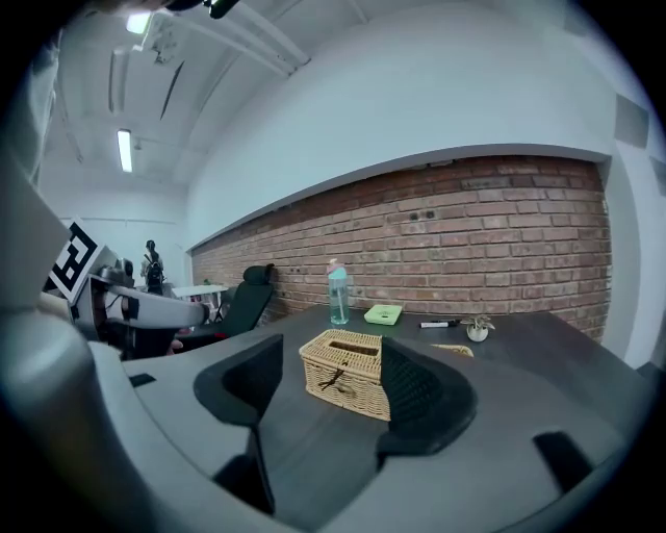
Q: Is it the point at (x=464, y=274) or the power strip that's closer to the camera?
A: I don't see a power strip.
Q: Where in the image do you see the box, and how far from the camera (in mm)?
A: (x=342, y=386), 224 mm
